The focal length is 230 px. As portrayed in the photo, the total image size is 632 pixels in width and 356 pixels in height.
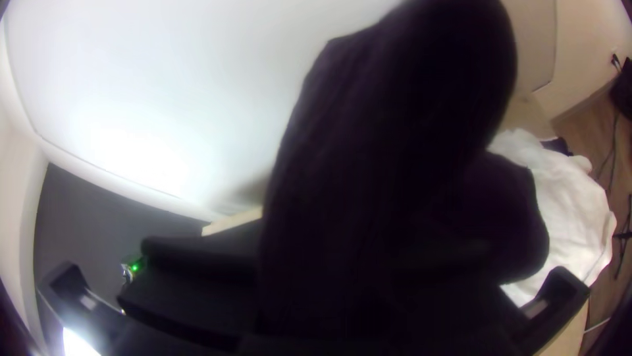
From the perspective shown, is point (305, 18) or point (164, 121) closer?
point (305, 18)

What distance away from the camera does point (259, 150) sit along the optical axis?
68.6 centimetres

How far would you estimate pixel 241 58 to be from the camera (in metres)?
0.40

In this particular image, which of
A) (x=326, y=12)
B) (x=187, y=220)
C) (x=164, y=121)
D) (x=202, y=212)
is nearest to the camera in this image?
(x=326, y=12)

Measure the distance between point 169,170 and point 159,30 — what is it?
0.69m

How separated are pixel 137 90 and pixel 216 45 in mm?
283

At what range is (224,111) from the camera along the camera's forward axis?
20.77 inches

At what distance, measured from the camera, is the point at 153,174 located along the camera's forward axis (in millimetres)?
868

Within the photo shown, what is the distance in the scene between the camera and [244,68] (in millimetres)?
422

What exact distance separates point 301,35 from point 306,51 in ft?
0.11

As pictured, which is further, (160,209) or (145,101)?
(160,209)

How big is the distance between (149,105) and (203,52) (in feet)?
0.88

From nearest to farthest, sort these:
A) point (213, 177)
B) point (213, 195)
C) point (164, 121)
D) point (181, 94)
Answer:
point (181, 94), point (164, 121), point (213, 177), point (213, 195)

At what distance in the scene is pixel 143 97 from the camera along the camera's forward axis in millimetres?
454

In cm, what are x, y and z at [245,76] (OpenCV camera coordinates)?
(-14.8, -15.7, 43.9)

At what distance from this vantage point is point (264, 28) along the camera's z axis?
34.5 centimetres

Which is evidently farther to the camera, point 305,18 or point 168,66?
point 168,66

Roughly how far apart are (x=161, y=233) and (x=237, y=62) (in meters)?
1.76

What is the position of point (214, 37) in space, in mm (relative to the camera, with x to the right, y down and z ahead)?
(-187, -208, 349)

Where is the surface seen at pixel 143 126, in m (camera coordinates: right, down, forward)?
(-0.551, -0.077, 0.561)

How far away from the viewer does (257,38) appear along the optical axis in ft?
1.19

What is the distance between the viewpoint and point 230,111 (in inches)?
20.78

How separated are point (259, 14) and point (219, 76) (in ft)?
0.56
